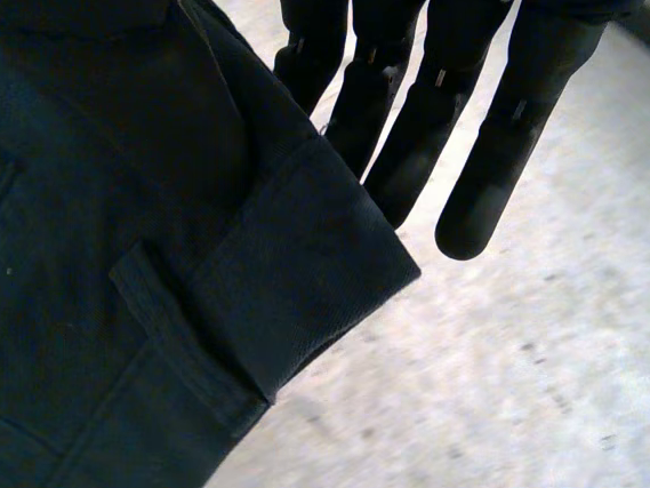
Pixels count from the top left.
the point at <299, 426> or the point at <599, 140> in front: The point at <299, 426>.
range the point at <299, 426> to the point at <567, 175>: 64.8 cm.
distance between the point at <583, 444> and the point at <599, 140>: 59.4 cm.
measured depth of the point at <634, 346>: 66.6 cm.
